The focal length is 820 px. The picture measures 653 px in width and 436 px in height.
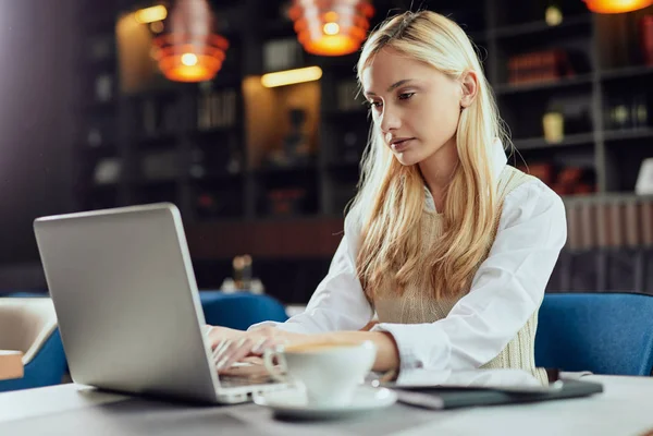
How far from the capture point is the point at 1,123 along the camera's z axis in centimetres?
655

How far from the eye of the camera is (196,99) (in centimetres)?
663

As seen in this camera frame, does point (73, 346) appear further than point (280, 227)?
No

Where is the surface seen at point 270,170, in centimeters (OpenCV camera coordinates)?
(-43, -36, 626)

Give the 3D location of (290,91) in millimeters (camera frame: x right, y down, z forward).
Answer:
(-290, -1009, 6504)

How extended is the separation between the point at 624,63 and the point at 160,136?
365 cm

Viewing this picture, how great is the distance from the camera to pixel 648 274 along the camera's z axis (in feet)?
14.6

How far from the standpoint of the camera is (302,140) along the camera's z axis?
623cm

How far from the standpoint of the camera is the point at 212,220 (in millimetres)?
6527

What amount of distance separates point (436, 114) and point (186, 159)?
539 cm

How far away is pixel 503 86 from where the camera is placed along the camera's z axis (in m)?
5.27

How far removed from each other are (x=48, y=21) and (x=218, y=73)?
1680 millimetres

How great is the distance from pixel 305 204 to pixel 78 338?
17.2 ft

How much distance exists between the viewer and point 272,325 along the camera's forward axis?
50.5 inches

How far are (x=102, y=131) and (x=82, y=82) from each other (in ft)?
1.53

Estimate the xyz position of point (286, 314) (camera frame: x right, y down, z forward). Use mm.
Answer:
(-147, 358, 3033)

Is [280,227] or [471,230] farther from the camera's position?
[280,227]

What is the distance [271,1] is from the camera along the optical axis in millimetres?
6555

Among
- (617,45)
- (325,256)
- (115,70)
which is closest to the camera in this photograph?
(617,45)

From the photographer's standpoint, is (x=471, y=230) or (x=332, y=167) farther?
(x=332, y=167)

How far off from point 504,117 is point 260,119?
1976 millimetres

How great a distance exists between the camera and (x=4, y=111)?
21.6 ft

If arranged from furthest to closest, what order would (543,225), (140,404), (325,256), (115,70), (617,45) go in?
(115,70) > (325,256) > (617,45) > (543,225) > (140,404)
